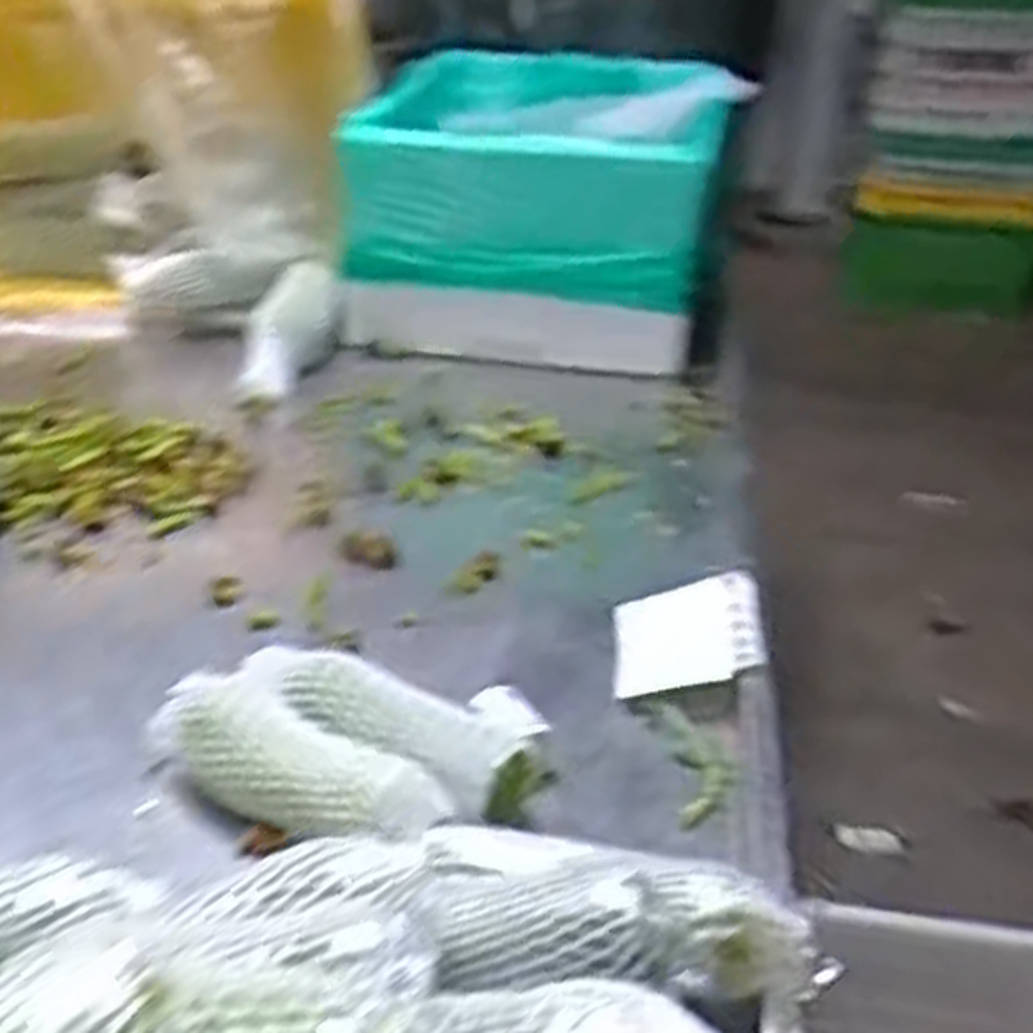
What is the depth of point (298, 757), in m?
0.862
